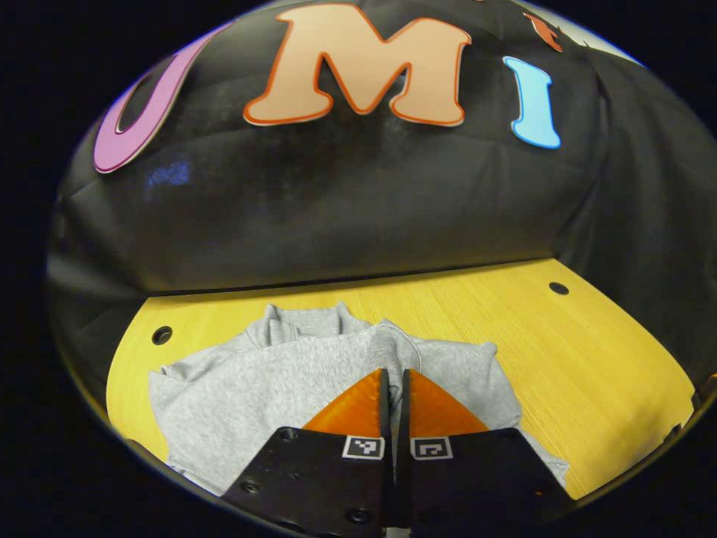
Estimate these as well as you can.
### Estimate how far from the lens the surface at (346, 107) is. (Unit: cm)
25.6

### Find the distance between the surface at (396, 107) and the camera. (Unit: cm)
26.8

### How far away does the surface at (408, 161) sit from the point where this was shot in cm?
33.0

